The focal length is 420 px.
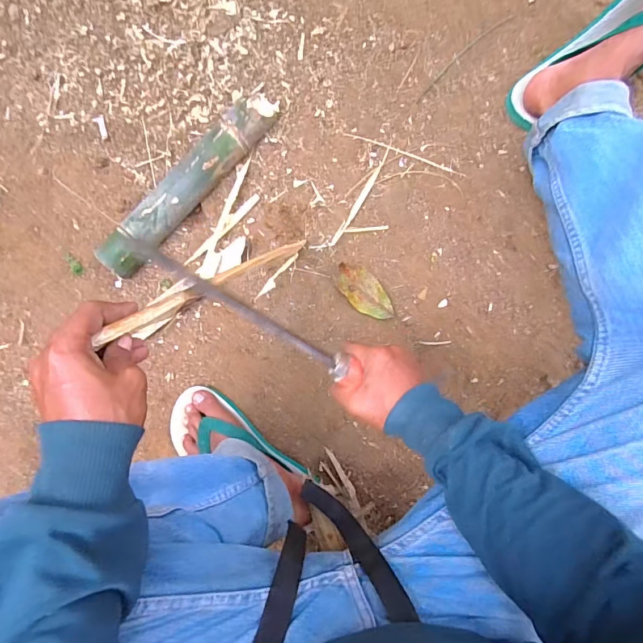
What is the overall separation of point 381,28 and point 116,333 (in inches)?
23.41

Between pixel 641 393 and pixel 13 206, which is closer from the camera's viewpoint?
pixel 641 393

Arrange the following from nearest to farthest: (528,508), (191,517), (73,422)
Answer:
(73,422), (528,508), (191,517)

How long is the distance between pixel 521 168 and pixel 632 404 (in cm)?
41.0

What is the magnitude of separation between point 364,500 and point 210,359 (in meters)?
0.31

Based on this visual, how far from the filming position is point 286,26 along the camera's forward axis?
2.057 ft

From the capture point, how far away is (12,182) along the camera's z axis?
650mm

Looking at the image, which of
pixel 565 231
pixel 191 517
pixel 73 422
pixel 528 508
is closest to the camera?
pixel 73 422

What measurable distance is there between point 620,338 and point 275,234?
451 millimetres

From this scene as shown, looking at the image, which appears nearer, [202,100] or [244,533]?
[244,533]

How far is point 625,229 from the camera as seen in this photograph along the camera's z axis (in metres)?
0.42

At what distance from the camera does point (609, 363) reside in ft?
1.24

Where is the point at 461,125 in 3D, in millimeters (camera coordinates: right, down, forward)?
(212, -296, 634)

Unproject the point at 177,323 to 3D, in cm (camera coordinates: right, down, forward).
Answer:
(-21.9, 0.3, 63.7)

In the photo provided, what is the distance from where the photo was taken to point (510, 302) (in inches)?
24.66

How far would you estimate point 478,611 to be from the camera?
0.35m

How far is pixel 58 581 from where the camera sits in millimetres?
234

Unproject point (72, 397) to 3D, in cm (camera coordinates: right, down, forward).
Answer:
(-16.3, 4.9, 27.3)

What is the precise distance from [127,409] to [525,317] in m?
0.56

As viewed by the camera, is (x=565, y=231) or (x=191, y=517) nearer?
(x=191, y=517)

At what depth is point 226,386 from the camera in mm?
630

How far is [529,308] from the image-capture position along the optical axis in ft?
2.06

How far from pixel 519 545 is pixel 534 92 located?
22.99 inches
